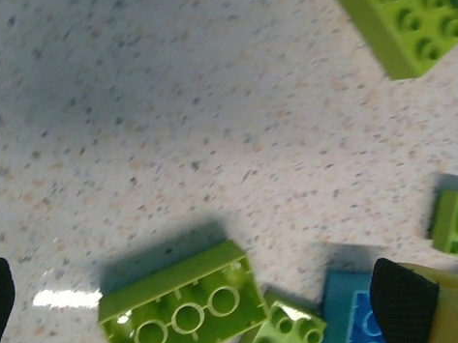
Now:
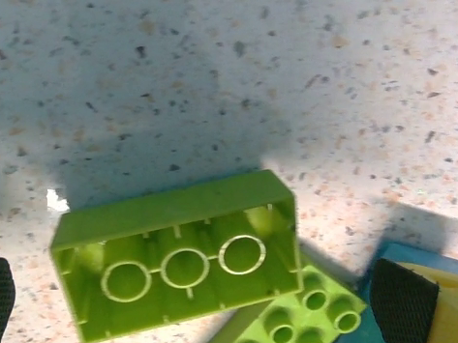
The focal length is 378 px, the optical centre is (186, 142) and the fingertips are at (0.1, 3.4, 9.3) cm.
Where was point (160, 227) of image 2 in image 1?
[166, 292]
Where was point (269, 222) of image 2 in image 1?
[239, 275]
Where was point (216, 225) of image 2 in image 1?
[203, 284]
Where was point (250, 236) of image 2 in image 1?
[226, 287]
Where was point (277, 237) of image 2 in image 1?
[247, 284]
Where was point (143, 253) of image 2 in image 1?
[159, 314]
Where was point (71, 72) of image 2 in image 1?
[91, 203]
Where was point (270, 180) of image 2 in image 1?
[232, 246]
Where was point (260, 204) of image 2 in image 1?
[228, 263]
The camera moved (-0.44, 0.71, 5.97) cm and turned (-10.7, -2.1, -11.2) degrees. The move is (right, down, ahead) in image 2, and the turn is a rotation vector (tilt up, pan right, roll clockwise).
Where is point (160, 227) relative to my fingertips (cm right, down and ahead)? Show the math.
Match in image 1: (166, 292)
Lens distortion: small, but there's too little parallax to triangulate reliably
Depth ≈ 9.5 cm
Right of the camera = (x - centre x) * depth / focal length = (160 - 186) * 9.5 / 378 = -0.7 cm
Down from the camera = (y - centre y) * depth / focal length = (227 - 142) * 9.5 / 378 = 2.1 cm
Offset = (right, down, depth) - fingertips = (-0.7, 2.1, 9.5) - (0.1, 3.4, 9.3) = (-0.8, -1.3, 0.2) cm
Between the fingers? maybe
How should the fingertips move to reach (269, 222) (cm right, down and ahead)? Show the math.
Match in image 1: (239, 275)
Lens distortion: small
Corrected for the turn = (239, 275) rotated by (10.7, 2.1, 11.2) degrees = (231, 209)
Shift in x = 231 - 269 = -38 px
Pixels from centre = 231 - 186 = 45 px
Depth = (focal length * move right - pixels from centre * move ahead) / shift = (378 * (-0.44) - 45 * 5.97) / (-38) = (-166.32 - 268.65) / (-38) = -434.97 / (-38) = 11.4 cm
Right of the camera = (x - centre x) * depth / focal length = (269 - 186) * 11.4 / 378 = 2.5 cm
Down from the camera = (y - centre y) * depth / focal length = (222 - 142) * 11.4 / 378 = 2.4 cm
Offset = (right, down, depth) - fingertips = (2.5, 2.4, 11.4) - (0.1, 3.4, 9.3) = (2.4, -1.0, 2.1) cm
Between the fingers? no
